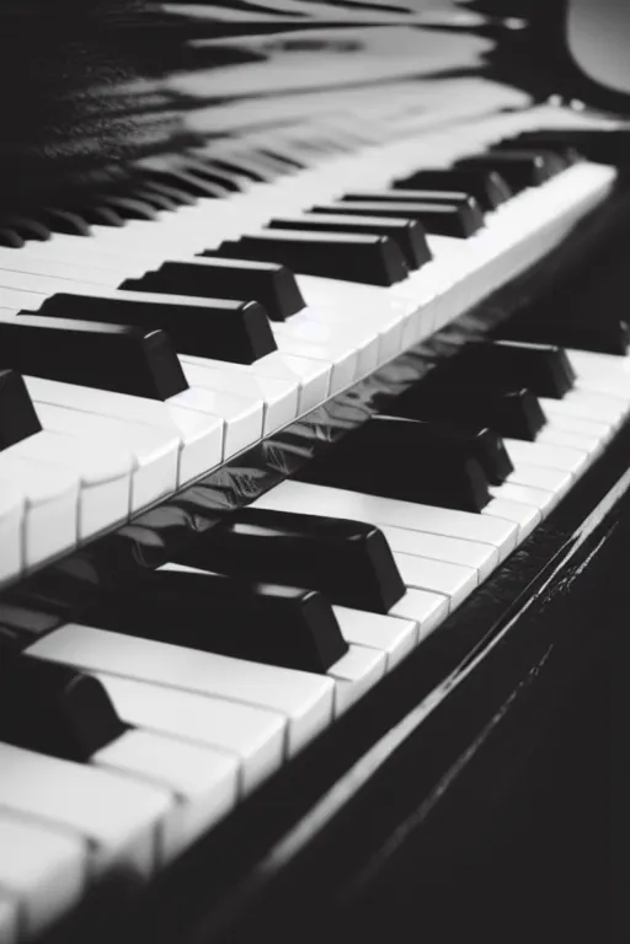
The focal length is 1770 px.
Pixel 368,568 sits 0.653 metres from the camera.
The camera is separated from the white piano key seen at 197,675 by 0.590 metres.
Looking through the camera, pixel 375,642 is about 0.632 metres away.
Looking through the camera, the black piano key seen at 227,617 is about 0.612 metres away.
